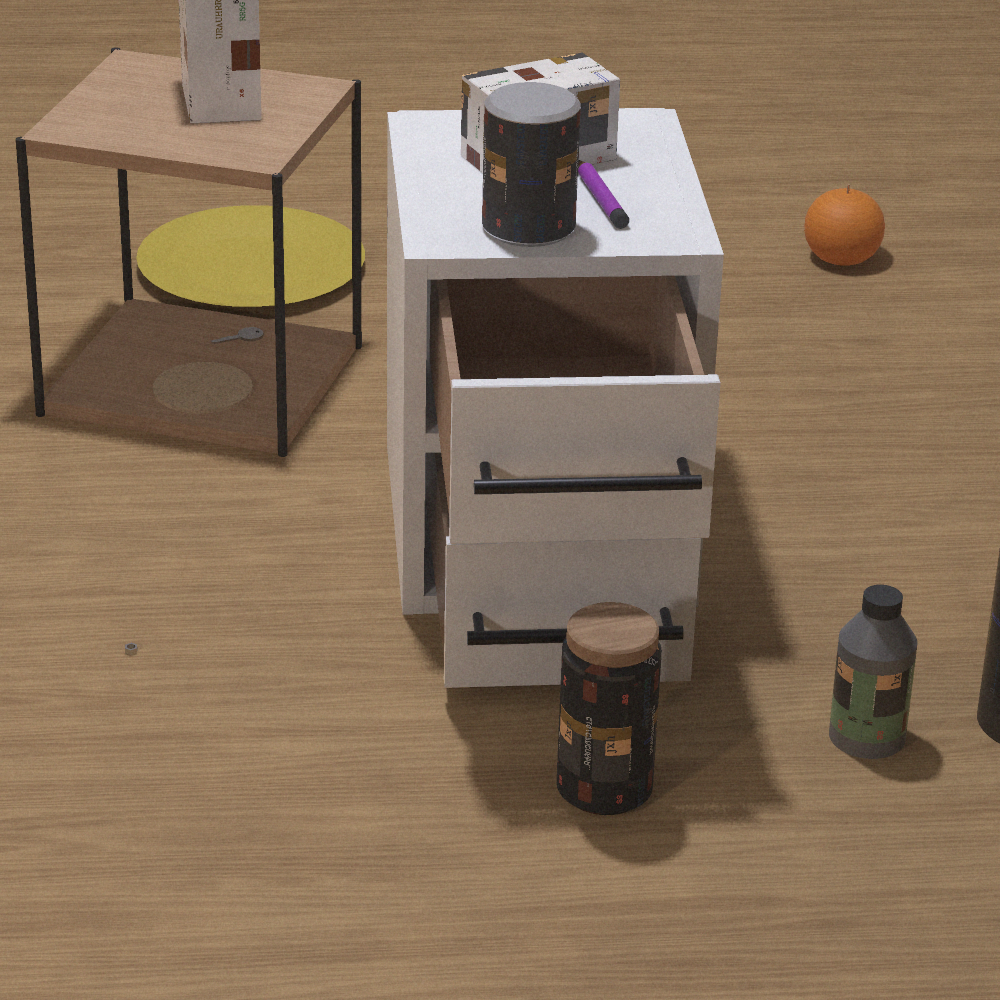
Input: The jar at x=608, y=708 — depth? Report lengths in feet.
Output: ~6.6 feet
Input: Estimate the camera's range to point x=917, y=794. Report lengths in feet.
Output: ~6.9 feet
Input: Checking: how far is the plate at x=243, y=256 from my camera right now? Report lengths in feet.
Output: ~9.4 feet
